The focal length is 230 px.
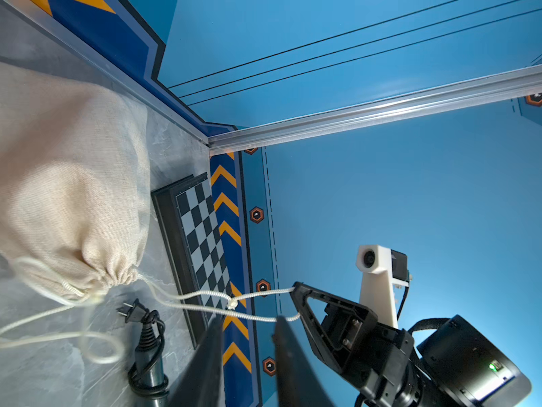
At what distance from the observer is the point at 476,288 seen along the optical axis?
0.567 metres

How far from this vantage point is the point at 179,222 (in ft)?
1.273

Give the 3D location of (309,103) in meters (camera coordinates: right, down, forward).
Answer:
(0.091, -0.232, 0.570)

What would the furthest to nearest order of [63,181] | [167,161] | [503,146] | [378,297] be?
[503,146] → [167,161] → [378,297] → [63,181]

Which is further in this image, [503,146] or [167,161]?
[503,146]

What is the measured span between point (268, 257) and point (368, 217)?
11.28 inches

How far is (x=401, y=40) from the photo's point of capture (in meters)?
0.405

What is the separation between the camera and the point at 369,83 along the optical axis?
52.1cm

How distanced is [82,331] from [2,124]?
0.212m

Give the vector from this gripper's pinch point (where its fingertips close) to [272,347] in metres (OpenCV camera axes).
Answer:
(0.011, 0.329, 0.551)

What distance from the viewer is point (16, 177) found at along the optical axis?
6.12 inches

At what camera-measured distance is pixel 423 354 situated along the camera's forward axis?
0.260 meters

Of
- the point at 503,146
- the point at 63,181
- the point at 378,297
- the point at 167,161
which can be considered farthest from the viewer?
the point at 503,146

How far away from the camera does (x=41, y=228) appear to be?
0.166 metres

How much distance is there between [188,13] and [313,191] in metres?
0.477

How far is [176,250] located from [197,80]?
0.999ft

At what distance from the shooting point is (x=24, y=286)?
0.193 metres

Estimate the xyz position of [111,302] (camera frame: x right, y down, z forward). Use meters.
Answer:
(-0.210, 0.122, 0.283)

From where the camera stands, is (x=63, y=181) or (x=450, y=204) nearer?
(x=63, y=181)

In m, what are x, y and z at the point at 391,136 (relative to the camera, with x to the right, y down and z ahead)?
(0.312, -0.165, 0.628)

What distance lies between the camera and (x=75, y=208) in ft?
0.598

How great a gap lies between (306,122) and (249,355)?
25.15 inches

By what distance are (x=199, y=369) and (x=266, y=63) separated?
0.445 meters

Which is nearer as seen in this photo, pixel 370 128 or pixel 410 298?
pixel 410 298

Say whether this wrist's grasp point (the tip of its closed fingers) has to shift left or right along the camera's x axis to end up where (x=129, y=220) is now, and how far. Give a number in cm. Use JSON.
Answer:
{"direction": "left", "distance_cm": 13.0}

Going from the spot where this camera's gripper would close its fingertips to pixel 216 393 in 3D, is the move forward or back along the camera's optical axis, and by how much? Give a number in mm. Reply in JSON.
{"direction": "back", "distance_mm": 24}

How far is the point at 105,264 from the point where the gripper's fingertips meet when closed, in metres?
0.180
